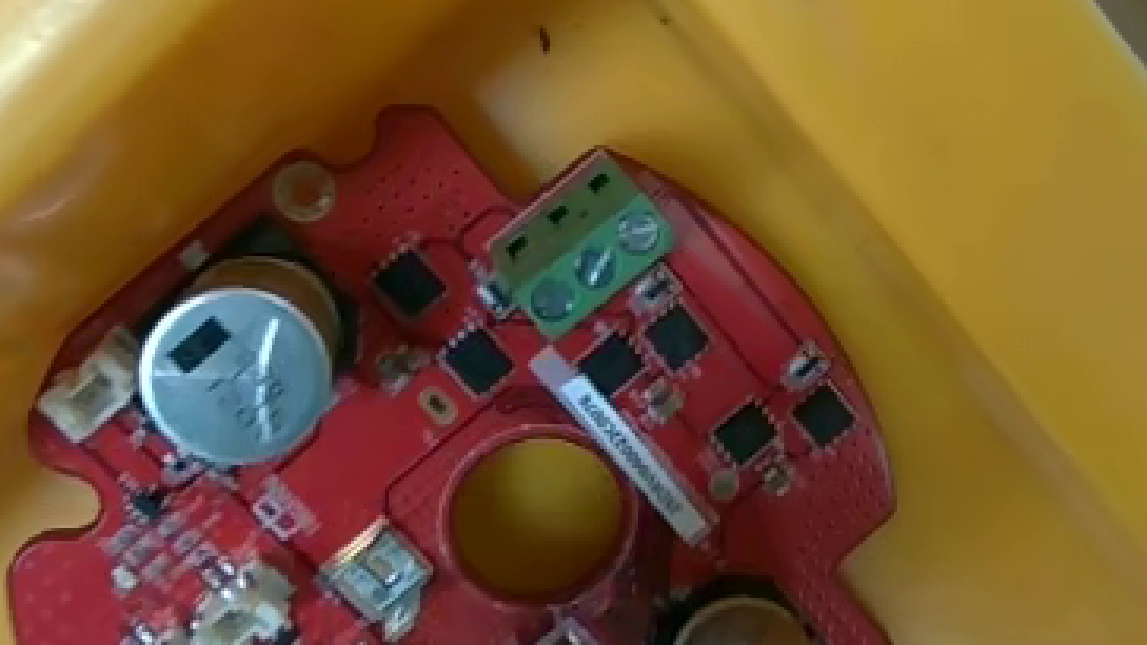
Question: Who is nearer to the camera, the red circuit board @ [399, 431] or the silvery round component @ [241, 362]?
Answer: the silvery round component

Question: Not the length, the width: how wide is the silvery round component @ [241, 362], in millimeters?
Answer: approx. 16 mm

